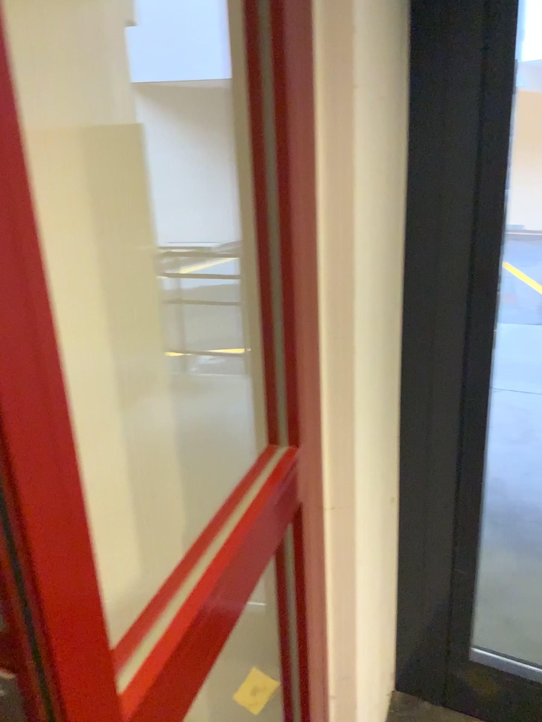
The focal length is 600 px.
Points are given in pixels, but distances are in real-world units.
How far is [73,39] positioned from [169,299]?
1.63 feet

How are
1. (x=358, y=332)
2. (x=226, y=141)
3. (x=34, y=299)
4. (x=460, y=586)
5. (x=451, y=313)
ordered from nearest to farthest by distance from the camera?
(x=34, y=299)
(x=226, y=141)
(x=358, y=332)
(x=451, y=313)
(x=460, y=586)

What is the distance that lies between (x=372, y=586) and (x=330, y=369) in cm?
62

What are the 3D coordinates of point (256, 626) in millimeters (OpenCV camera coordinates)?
(-27, 564, 1238)

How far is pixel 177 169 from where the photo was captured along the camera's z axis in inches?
38.9

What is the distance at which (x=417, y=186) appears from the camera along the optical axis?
4.28 ft

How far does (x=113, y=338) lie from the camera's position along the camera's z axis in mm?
1257

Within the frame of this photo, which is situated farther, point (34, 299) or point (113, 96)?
point (113, 96)

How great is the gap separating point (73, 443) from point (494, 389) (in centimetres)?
252

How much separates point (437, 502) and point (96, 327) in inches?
36.6

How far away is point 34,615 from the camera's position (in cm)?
38

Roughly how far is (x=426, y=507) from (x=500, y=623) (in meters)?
0.79

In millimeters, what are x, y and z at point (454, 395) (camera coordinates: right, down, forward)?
(431, 98, 1399)

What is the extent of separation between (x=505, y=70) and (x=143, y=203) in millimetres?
759

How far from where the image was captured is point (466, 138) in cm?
122

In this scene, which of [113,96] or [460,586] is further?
[460,586]

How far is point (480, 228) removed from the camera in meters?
1.27

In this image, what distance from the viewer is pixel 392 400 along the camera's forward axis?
4.58 ft

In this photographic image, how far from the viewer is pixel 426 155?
1.27 metres

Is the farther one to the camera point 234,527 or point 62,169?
point 62,169

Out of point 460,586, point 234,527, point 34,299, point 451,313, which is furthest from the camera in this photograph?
point 460,586

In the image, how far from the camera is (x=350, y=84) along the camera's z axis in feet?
2.88

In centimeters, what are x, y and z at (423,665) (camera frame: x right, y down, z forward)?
(43, 88, 169)
